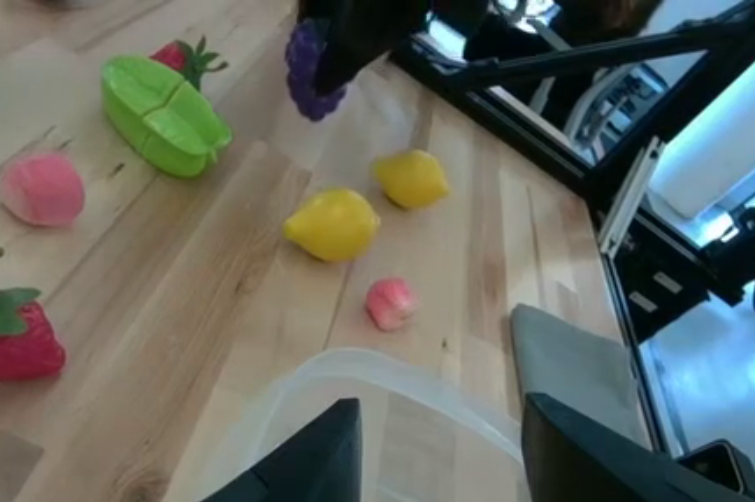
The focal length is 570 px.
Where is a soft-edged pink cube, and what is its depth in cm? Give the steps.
Location: (43, 185)
Edge pixels: (42, 155), (42, 225)
Apparent size = 225 − 155 = 70 px
Actual size ≈ 3.0 cm
Depth = focal length × actual size / apparent size = 570 × 3.0 / 70 = 24.4 cm
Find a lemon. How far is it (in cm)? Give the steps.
Location: (332, 225)
Edge pixels: (308, 252), (363, 197)
Apparent size = √((363 − 308)² + (252 − 197)²) = 78 px
Actual size ≈ 4.6 cm
Depth = focal length × actual size / apparent size = 570 × 4.6 / 78 = 33.6 cm
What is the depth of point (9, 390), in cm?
20.3
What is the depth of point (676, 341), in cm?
294.2
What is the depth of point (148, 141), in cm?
30.0
